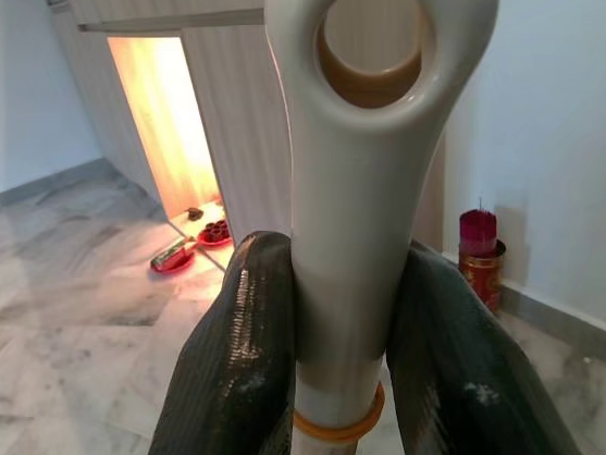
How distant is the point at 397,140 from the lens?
62 mm

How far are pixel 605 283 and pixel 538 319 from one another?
19.5cm

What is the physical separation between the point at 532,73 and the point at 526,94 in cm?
4.0

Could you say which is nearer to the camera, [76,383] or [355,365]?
[355,365]

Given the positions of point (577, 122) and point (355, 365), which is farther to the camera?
point (577, 122)

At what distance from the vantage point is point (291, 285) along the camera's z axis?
7.8 cm

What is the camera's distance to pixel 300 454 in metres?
0.111

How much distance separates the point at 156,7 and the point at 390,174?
1140mm

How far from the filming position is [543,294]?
1007 millimetres

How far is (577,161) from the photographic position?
826 millimetres

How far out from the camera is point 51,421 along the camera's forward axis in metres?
1.027

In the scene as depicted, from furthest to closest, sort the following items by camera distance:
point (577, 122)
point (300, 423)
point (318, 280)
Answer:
point (577, 122)
point (300, 423)
point (318, 280)

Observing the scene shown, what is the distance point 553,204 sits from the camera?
2.935 feet

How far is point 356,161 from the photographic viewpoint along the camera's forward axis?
0.063 m

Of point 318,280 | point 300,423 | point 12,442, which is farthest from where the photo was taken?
point 12,442

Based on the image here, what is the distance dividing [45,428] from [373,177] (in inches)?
47.71

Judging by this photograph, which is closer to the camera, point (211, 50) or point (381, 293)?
point (381, 293)

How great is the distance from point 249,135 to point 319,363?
33.33 inches

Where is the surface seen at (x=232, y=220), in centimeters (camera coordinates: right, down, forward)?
(-18.9, -1.9, 119.5)

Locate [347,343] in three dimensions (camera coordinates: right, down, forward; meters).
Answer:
(0.009, 0.022, 0.084)

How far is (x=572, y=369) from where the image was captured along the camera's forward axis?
94.1 centimetres

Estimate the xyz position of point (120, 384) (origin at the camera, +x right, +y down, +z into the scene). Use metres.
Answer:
(-0.449, 0.387, 1.091)

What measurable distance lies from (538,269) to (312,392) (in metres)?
1.040
